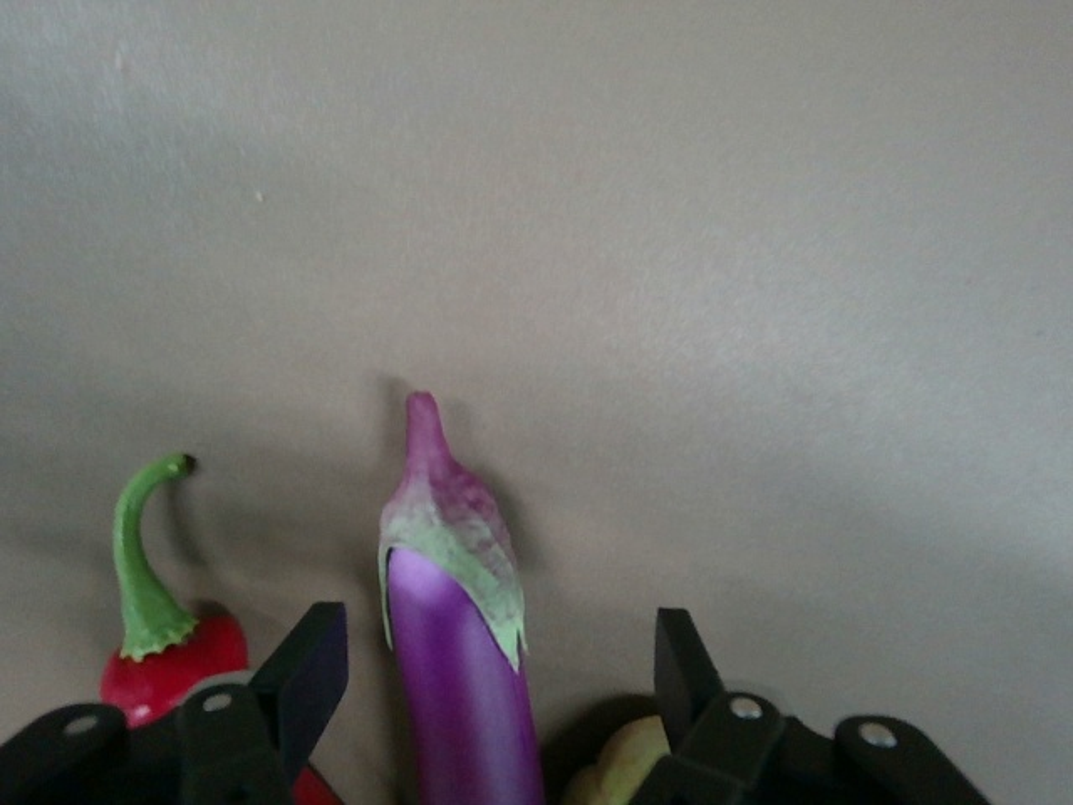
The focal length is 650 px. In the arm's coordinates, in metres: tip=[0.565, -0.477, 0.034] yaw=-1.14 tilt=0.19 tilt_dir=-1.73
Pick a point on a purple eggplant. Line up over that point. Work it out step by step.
Purple eggplant: at (456, 644)
Spot straight below the gripper: (500, 653)
Offset right in the image ≈ -0.011 m
Offset up in the image ≈ 0.005 m
Image right, in the arm's axes = (cos(yaw), sin(yaw)) = (cos(-1.14), sin(-1.14)) = (0.418, -0.909)
Image up, in the arm's axes = (-sin(yaw), cos(yaw)) = (0.909, 0.418)
Move = offset right × image right + offset up × image up = -0.011 × (0.418, -0.909) + 0.005 × (0.909, 0.418) = (0.000, 0.012) m
New position = tip + move = (0.565, -0.477) + (0.000, 0.012) = (0.565, -0.465) m
Distance to move = √(0.000² + 0.012²) = 0.012 m
Lined up before moving (within 0.02 m)? 0.012 < 0.02, so yes
